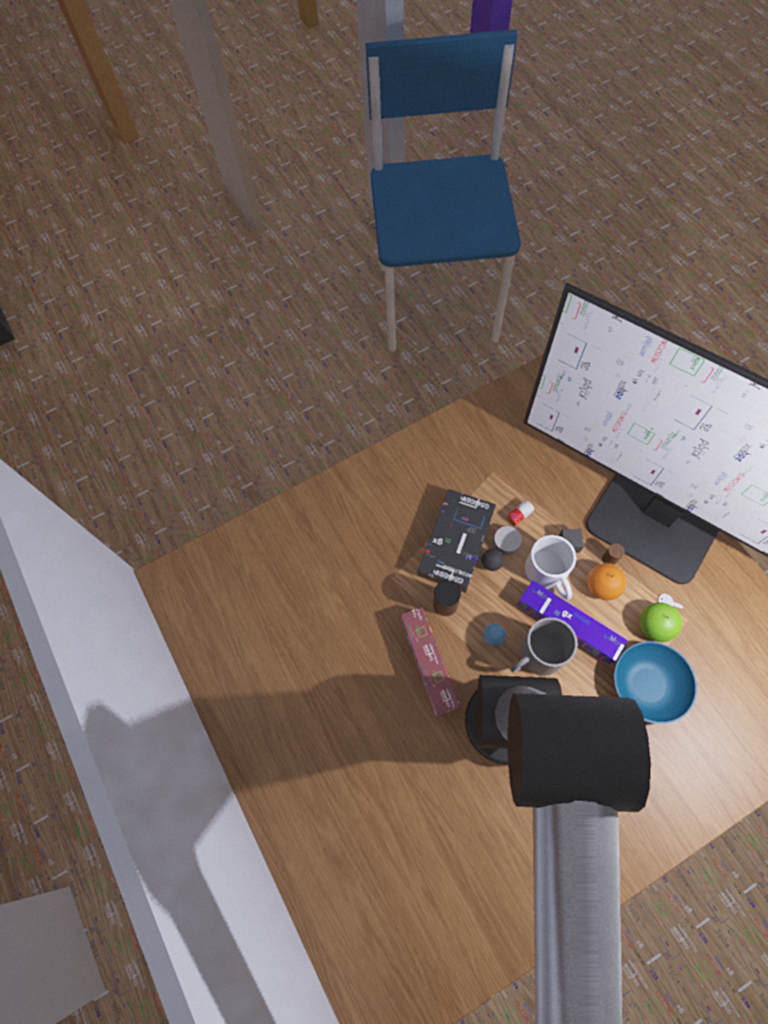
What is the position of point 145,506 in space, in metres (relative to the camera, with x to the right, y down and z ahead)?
(-0.803, -0.019, 2.284)

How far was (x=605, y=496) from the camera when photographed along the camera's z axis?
133.6cm

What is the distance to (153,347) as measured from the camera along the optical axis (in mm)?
2536

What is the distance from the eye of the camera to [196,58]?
2.22m

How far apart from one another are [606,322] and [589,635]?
0.55 meters

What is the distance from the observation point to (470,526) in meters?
1.29

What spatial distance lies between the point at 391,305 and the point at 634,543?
4.263 feet

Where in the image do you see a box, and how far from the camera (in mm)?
[429, 662], 1193 mm

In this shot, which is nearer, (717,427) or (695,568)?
(717,427)

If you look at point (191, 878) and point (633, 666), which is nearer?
point (191, 878)

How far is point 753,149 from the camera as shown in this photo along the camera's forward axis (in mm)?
2820

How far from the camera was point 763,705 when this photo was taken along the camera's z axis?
118.4 centimetres

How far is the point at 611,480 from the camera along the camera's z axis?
135.1 cm

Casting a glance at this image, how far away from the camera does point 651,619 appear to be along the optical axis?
1191 mm

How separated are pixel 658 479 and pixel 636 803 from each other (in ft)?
2.22

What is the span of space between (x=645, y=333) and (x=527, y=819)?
0.79 meters

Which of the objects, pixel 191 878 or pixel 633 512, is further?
pixel 633 512

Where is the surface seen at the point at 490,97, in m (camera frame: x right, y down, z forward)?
(0.318, -1.239, 2.027)

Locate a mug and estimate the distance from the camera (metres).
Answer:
(551, 562), 1.293 metres
